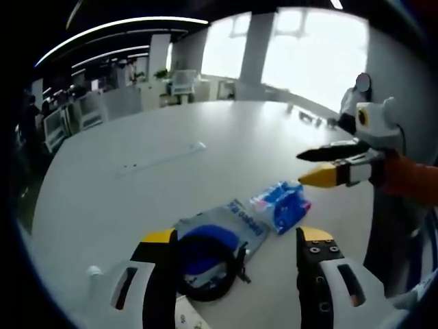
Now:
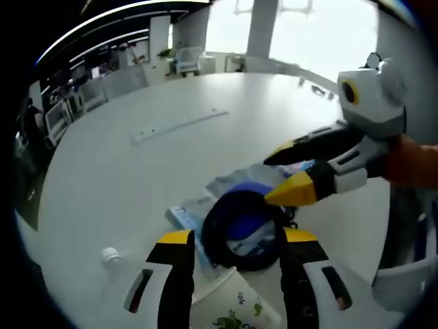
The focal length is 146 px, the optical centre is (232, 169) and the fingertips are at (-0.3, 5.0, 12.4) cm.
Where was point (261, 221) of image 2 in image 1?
[215, 261]
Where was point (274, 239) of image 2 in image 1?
[225, 276]
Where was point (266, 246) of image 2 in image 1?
[218, 281]
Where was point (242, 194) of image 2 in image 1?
[198, 237]
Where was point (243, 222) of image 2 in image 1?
[198, 260]
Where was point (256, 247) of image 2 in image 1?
[209, 282]
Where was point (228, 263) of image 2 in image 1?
[183, 292]
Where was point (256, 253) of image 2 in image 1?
[209, 287]
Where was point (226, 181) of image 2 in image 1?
[187, 224]
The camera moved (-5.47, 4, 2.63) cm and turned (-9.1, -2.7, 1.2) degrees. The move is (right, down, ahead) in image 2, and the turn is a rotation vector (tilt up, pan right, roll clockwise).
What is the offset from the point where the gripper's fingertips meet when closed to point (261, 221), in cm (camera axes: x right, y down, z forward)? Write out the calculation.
Match in image 1: (215, 261)
Lens distortion: too large to triangulate
Depth by eye: about 19.1 cm
Right of the camera: about 4.1 cm
Down from the camera: about 7.2 cm
Offset = (right, down, depth) - fingertips = (4.1, 7.2, 19.1) - (-0.3, 5.0, 12.4) = (4.4, 2.2, 6.7) cm
Between the fingers? no
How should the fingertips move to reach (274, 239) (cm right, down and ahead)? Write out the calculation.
Match in image 1: (225, 276)
Lens distortion: too large to triangulate
Depth by eye: about 17.6 cm
Right of the camera: about 5.7 cm
Down from the camera: about 9.6 cm
Offset = (right, down, depth) - fingertips = (5.7, 9.6, 17.6) - (-0.3, 5.0, 12.4) = (6.0, 4.6, 5.2) cm
Between the fingers? no
